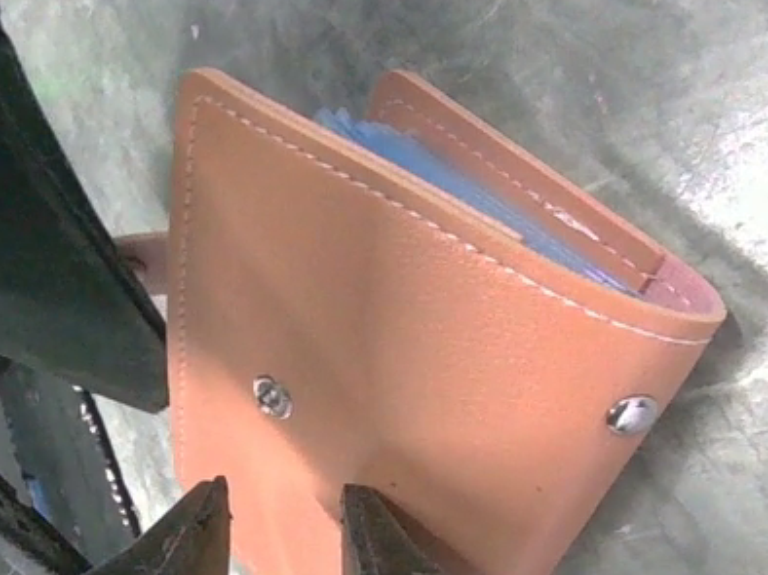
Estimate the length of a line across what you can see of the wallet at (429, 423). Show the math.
True size ≈ 8.2 cm
Endpoints: (168, 242), (581, 529)
Size in pixels = sqrt((581 - 168)^2 + (529 - 242)^2) = 503 px
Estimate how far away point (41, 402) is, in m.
0.303
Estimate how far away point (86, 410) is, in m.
0.278
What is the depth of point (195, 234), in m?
0.142
